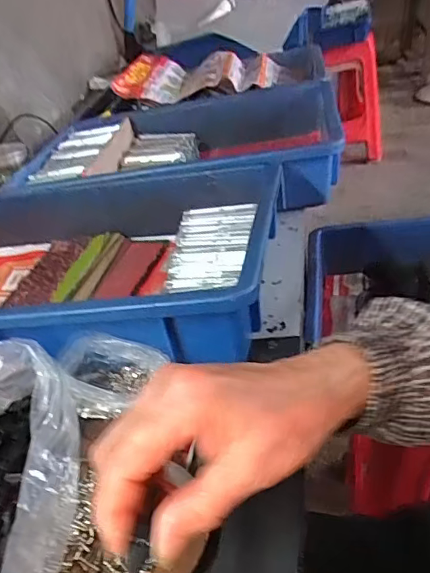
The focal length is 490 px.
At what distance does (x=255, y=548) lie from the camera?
254mm

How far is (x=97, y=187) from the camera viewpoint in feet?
2.051

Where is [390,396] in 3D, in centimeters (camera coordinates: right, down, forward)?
(8.9, 5.7, 24.4)

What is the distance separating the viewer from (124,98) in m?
0.896

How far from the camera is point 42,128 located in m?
1.012

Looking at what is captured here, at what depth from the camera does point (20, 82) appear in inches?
41.86

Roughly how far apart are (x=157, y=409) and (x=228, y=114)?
0.765 m

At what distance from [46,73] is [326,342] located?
106.1 centimetres

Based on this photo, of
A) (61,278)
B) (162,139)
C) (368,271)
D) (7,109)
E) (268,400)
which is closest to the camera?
(268,400)

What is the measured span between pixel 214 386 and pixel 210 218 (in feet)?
1.342

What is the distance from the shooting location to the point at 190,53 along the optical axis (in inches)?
55.08

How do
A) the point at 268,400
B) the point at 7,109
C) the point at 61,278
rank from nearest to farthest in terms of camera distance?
the point at 268,400 → the point at 61,278 → the point at 7,109

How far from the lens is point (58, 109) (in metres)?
1.097

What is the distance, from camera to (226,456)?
7.73 inches

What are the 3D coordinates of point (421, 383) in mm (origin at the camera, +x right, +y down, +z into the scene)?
(105, 51, 248)

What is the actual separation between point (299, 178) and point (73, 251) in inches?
11.06

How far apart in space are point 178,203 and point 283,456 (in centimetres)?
44.4

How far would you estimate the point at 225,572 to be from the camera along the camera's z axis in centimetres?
24.2

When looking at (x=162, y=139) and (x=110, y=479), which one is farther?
(x=162, y=139)

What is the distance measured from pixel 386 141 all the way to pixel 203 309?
8.164 feet

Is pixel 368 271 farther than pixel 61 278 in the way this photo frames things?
Yes

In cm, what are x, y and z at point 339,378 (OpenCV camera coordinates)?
(5.9, 4.5, 23.0)

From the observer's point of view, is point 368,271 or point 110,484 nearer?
point 110,484
